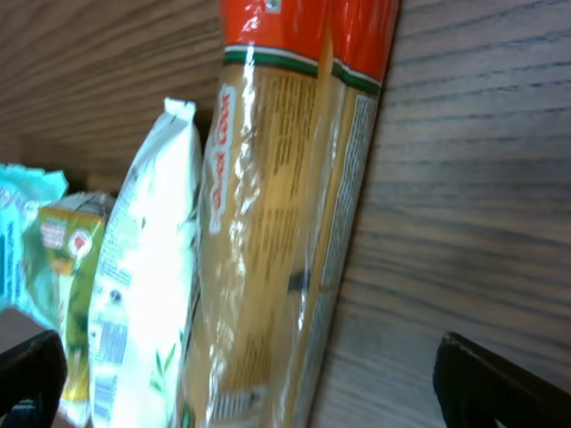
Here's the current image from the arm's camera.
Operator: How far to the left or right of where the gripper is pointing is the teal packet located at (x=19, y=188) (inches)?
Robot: 6.0 in to the left, more or less.
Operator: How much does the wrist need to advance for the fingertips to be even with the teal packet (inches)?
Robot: That'd be 6.5 in.
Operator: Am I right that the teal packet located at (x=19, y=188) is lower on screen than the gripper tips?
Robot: No.
